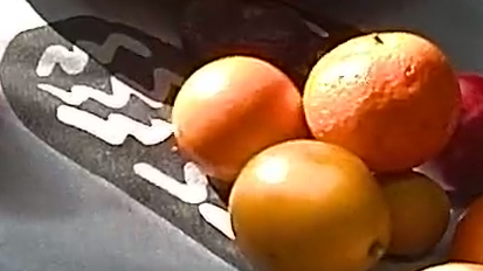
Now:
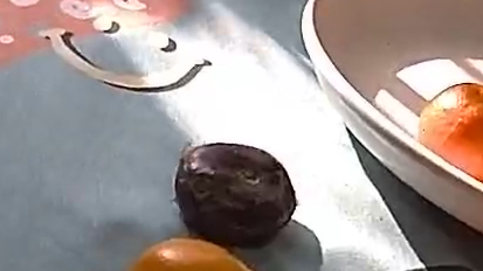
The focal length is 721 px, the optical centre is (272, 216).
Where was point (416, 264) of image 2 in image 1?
[38, 23]
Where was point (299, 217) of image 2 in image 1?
out of view
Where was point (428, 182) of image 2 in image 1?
out of view
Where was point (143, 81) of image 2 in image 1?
out of view
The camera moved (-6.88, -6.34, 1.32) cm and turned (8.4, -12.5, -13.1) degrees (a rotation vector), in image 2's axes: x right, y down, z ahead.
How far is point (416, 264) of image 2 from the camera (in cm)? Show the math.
Same point in image 1: (38, 23)
Lens distortion: too large to triangulate
Depth by eye ≈ 26.3 cm
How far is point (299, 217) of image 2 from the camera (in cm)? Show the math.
Same point in image 1: out of view, so can't triangulate
Depth by eye ≈ 27.0 cm
